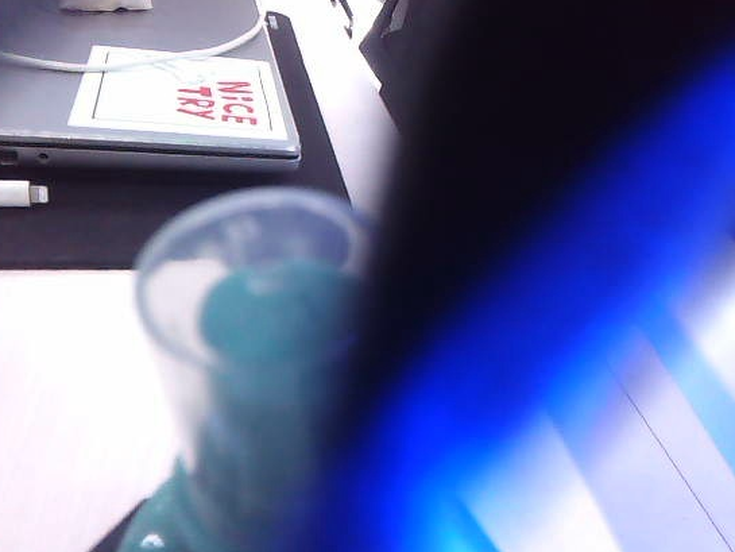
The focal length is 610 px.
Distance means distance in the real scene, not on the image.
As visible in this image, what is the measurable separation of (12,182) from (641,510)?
1.024 meters

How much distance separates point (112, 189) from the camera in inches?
9.92

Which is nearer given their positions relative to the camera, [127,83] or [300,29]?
[127,83]

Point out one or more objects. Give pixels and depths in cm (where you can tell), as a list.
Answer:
- see-through cap (246, 290)
- laptop (120, 99): 27.3 cm

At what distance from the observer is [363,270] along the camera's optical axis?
240mm

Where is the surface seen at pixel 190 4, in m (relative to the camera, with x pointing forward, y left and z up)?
(0.380, 0.109, 0.168)

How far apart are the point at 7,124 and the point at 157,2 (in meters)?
0.170

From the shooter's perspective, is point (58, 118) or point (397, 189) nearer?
point (58, 118)

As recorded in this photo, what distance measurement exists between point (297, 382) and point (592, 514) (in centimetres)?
9.4

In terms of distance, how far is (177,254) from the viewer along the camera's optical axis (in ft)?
0.753

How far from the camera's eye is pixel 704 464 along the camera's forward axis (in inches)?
42.02

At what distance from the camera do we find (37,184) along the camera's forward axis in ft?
0.802

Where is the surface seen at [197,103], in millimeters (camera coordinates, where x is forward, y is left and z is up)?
(282, 78, 80)

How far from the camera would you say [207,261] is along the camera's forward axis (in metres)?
0.230

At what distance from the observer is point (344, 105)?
1.175 ft

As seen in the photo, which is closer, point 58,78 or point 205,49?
point 58,78

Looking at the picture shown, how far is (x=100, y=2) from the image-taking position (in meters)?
0.342

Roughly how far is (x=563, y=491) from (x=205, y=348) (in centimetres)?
11.8
